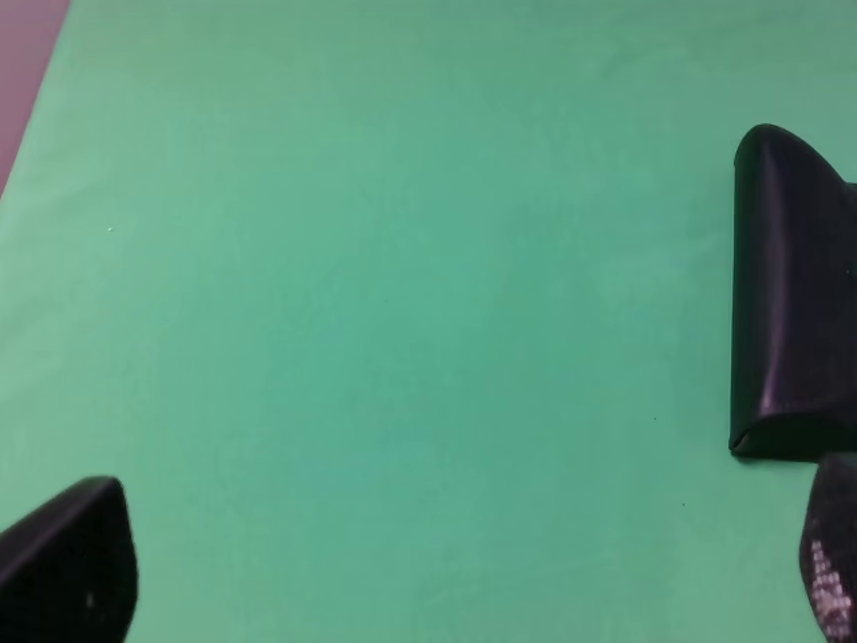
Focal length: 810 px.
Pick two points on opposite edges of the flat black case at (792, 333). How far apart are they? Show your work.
True size ~ 15.7 cm
Edge pixels: (792, 134), (792, 460)
Apparent size = 460 - 134 = 326 px
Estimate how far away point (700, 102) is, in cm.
47.2
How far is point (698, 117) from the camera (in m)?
0.466
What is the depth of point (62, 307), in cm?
40.6
